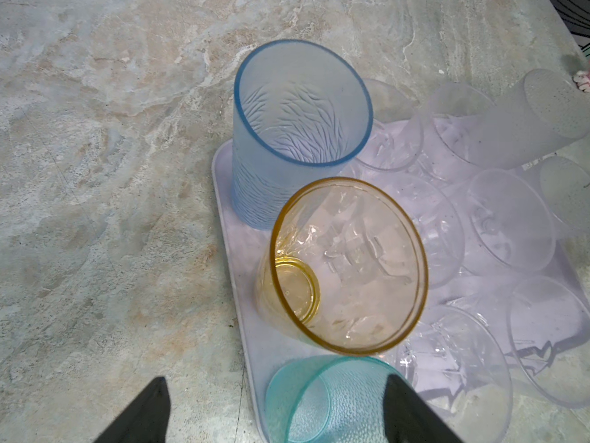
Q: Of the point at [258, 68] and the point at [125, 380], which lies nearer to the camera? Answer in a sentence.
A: Of the point at [258, 68] and the point at [125, 380], the shallower in depth is the point at [258, 68].
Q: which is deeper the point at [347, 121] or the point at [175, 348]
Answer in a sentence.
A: Comparing the point at [175, 348] and the point at [347, 121], the more distant object is the point at [175, 348].
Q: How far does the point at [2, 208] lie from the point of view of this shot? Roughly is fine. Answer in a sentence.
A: In this image, the depth of the point at [2, 208] is roughly 239mm.
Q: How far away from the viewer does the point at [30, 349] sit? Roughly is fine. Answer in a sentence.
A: The point at [30, 349] lies at roughly 217mm from the camera.
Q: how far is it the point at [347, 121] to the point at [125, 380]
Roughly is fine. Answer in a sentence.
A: The point at [347, 121] and the point at [125, 380] sit about 243mm from each other.
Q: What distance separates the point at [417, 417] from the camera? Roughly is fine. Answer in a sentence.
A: The z-distance from the camera to the point at [417, 417] is 77mm.
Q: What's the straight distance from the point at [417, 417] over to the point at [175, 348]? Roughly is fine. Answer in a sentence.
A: A string stretched from the point at [417, 417] to the point at [175, 348] would measure 217mm.
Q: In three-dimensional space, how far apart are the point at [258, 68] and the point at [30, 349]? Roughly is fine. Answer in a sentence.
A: distance from the point at [258, 68] to the point at [30, 349] is roughly 254mm
